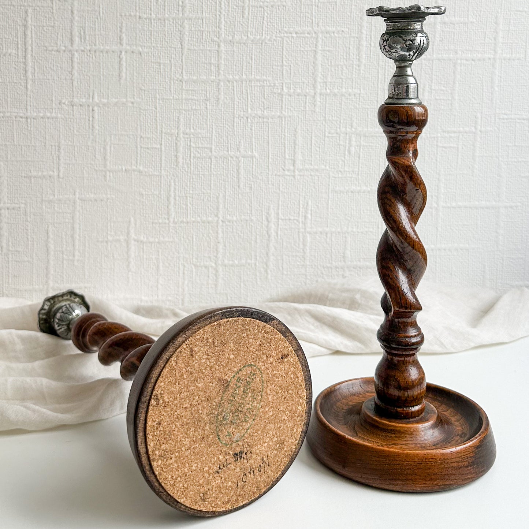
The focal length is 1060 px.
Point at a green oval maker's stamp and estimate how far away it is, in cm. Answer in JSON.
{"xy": [239, 404], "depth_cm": 60.1}
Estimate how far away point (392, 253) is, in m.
0.639
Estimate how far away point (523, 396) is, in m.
0.770
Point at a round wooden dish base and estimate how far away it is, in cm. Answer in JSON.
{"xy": [402, 440], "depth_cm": 64.2}
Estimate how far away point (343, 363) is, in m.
0.841
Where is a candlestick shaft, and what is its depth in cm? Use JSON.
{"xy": [400, 263], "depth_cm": 63.8}
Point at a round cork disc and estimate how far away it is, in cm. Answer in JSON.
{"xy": [219, 410], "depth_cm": 59.5}
